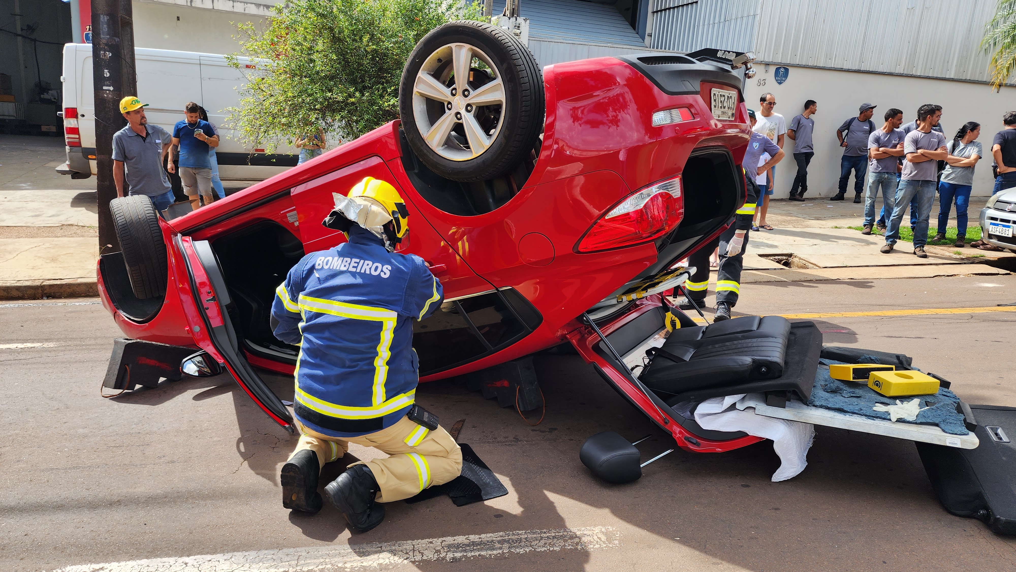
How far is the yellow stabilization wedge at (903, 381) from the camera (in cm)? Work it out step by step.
Edges: (867, 384), (939, 382)
Actual size ≈ 32.4 cm
Size in the image = √((939 - 867)² + (384 - 382)²) = 72 px
Focal length ≈ 670 px
Distance from the camera = focal length × actual size / size in the image = 670 × 32.4 / 72 = 301.5 cm
